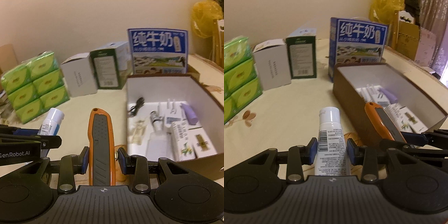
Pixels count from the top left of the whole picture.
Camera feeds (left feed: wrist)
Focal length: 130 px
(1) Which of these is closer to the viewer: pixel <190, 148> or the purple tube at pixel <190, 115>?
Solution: Pixel <190, 148>
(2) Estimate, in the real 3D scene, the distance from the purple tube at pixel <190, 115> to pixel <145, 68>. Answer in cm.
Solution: 23.7 cm
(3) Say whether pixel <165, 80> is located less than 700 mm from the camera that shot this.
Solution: Yes
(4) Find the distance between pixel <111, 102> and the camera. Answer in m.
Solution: 0.526 m
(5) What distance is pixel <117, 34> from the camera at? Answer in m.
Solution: 1.055 m
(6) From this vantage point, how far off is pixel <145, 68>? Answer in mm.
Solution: 465 mm
